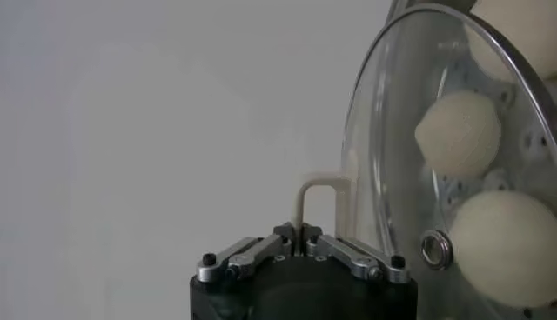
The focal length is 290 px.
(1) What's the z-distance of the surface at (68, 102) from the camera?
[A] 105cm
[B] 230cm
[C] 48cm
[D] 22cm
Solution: C
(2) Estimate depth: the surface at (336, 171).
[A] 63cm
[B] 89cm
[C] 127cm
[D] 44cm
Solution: D
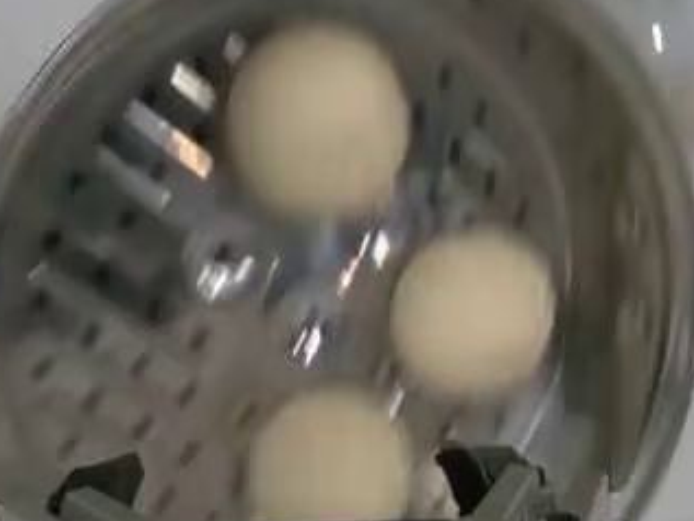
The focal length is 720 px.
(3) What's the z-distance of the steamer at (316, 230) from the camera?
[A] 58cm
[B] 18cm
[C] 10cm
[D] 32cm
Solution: D
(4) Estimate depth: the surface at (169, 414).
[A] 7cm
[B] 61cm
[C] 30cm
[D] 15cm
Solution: C
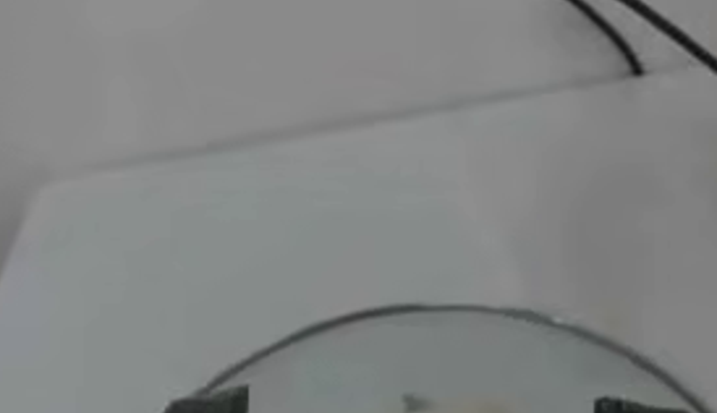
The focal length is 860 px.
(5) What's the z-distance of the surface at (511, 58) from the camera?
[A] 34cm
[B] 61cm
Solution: B
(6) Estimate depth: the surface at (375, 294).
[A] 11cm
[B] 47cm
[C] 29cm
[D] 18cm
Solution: B
